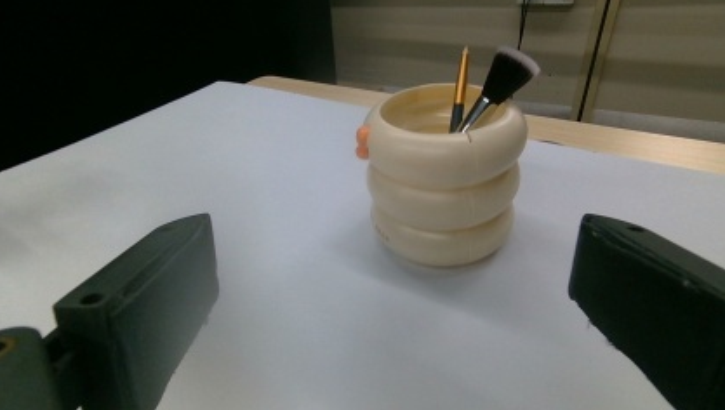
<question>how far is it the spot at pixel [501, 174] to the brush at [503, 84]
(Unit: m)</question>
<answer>about 0.054 meters</answer>
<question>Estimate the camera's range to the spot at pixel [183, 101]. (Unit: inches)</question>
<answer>about 23.6 inches</answer>
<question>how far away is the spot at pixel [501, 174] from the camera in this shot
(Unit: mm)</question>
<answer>about 224 millimeters</answer>
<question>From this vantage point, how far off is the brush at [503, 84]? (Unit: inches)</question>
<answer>about 8.8 inches</answer>
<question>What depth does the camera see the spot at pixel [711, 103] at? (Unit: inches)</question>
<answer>about 45.1 inches</answer>
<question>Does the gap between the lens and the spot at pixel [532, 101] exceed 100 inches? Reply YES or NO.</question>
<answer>NO</answer>
